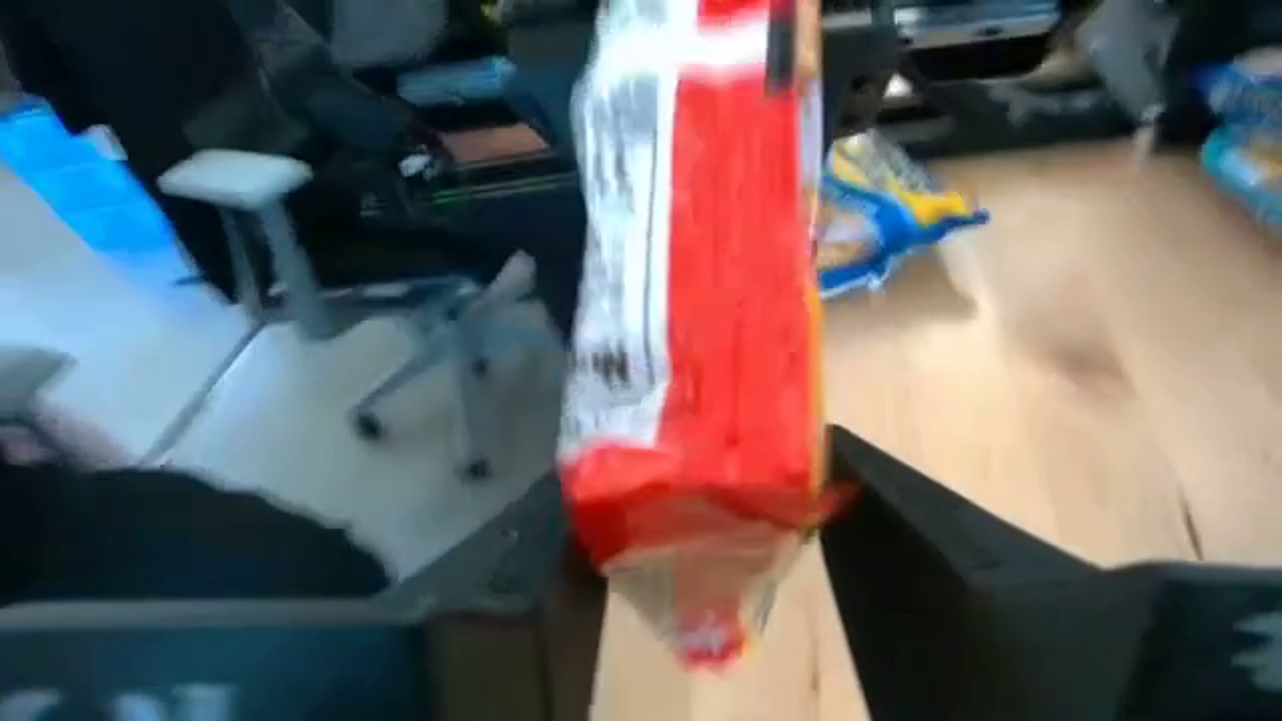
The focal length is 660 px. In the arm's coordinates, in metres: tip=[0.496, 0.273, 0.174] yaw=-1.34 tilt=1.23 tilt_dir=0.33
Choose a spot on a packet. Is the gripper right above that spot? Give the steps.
Packet: pixel (702, 341)
Spot straight below the gripper: (706, 475)
Offset right in the picture ≈ 0.007 m
Offset up in the picture ≈ -0.012 m (as if seen from straight overhead; perspective puts the point's pixel above the landing spot)
Picture right, in the arm's axes = (cos(yaw), sin(yaw)) = (cos(-1.34), sin(-1.34)) = (0.229, -0.973)
Picture up, in the arm's axes = (-sin(yaw), cos(yaw)) = (0.973, 0.229)
Move = offset right · picture right + offset up · picture up = 0.007 · (0.229, -0.973) + (-0.012) · (0.973, 0.229) = (-0.010, -0.010) m
Target = tip + move = (0.496, 0.273) + (-0.010, -0.010) = (0.486, 0.263) m
Distance to move = √((-0.010)² + (-0.010)²) = 0.014 m
Lined up (within 0.02 m)? 0.014 < 0.02, so yes
